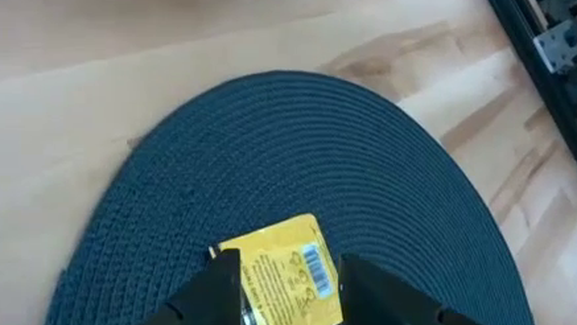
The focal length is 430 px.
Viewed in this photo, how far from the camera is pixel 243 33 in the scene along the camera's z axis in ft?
0.937

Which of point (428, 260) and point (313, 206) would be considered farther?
point (428, 260)

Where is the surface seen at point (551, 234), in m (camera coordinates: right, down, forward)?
(0.273, 0.076, 0.459)

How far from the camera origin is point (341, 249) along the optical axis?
10.46 inches

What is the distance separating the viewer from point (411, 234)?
0.313 meters

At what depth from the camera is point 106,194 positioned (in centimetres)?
18.9

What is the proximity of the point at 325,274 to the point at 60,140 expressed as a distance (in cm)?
15.7

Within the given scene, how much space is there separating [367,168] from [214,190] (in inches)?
5.02

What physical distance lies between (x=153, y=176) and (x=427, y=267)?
0.207 metres

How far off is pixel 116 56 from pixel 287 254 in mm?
139

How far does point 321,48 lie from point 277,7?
0.044m

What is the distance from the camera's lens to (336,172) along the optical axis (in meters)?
0.288

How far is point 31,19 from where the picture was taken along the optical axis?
0.200m

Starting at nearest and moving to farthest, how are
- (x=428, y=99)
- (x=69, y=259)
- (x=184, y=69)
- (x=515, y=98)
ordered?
(x=69, y=259) < (x=184, y=69) < (x=428, y=99) < (x=515, y=98)

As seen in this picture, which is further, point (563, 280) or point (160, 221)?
point (563, 280)

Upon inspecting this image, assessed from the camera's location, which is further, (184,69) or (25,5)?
(184,69)

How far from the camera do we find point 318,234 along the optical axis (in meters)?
0.255

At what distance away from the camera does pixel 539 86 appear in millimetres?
579

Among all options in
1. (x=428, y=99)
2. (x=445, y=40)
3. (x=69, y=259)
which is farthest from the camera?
(x=445, y=40)

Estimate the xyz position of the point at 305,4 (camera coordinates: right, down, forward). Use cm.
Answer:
(1.2, -12.0, 33.8)

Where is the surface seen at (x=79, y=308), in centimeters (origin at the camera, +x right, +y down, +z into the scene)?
(-8.6, 6.0, 16.5)

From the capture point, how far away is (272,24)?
0.307 m

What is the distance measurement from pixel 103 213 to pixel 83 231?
0.039ft
